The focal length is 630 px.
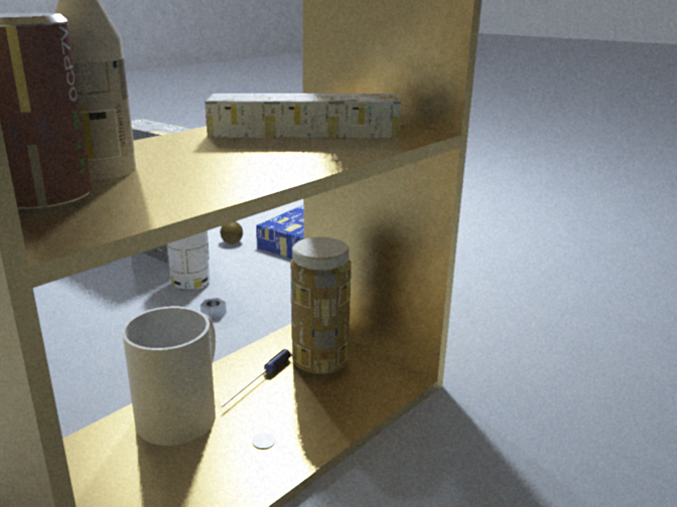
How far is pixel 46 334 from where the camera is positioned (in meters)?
0.83

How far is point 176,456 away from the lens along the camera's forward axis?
609 mm

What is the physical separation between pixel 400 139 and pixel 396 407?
0.952 feet

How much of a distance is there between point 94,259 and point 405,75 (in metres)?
0.40

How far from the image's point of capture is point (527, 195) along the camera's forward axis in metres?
1.42

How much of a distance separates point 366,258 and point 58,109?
0.43m

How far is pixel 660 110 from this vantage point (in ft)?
7.69

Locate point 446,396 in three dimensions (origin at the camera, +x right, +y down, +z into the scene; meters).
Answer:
(0.124, 0.165, 0.733)

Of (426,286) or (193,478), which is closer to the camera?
(193,478)

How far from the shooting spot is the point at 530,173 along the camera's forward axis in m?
1.58

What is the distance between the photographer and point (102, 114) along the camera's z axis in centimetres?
45.8

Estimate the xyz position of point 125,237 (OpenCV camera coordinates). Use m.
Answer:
(-0.127, -0.009, 0.369)

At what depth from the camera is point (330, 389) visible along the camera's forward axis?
2.353ft

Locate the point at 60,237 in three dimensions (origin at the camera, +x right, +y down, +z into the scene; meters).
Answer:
(-0.166, -0.009, 0.367)

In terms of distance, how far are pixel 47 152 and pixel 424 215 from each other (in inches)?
15.80

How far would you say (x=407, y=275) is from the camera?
72.2 centimetres

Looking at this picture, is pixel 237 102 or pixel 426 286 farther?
pixel 426 286

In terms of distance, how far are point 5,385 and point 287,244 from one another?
710 millimetres

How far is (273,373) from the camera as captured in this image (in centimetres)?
74.3

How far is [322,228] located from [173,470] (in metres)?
0.34
